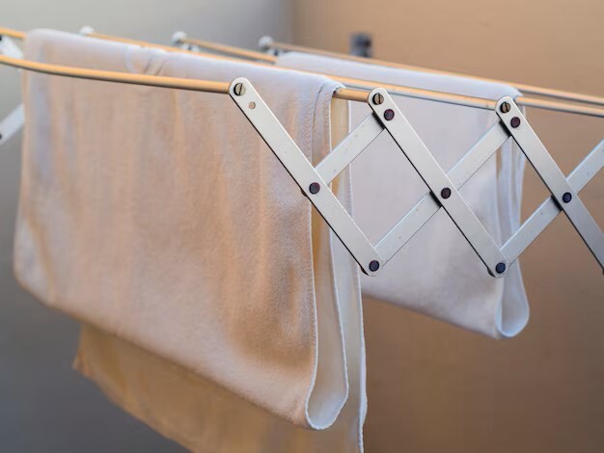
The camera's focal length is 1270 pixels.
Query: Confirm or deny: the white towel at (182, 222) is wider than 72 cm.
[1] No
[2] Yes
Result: 1
